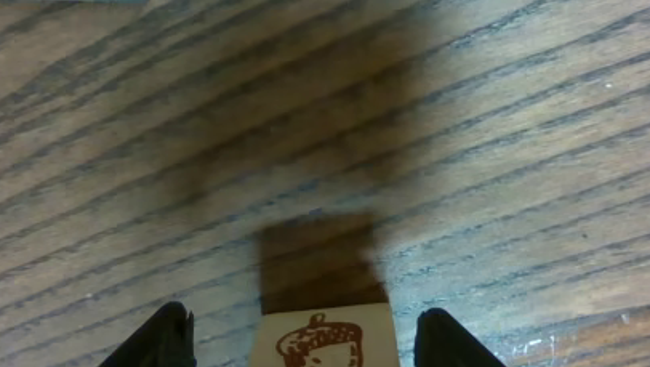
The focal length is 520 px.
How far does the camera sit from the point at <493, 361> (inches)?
2.9 inches

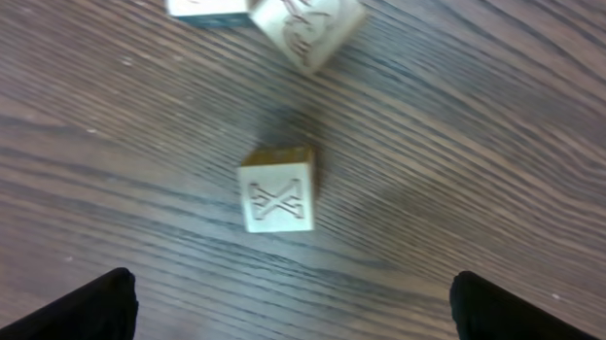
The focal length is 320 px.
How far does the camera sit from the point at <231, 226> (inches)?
6.7 inches

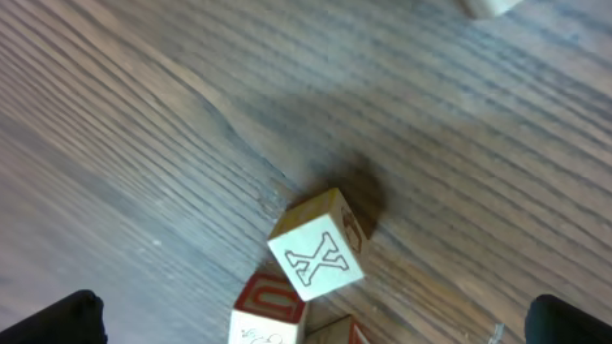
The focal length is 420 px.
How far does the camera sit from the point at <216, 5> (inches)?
6.8 inches

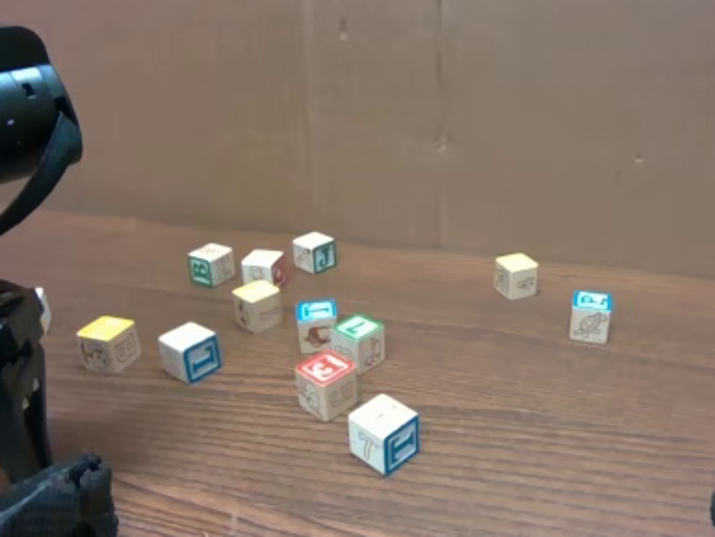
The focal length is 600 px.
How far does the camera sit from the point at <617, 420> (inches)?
15.0 inches

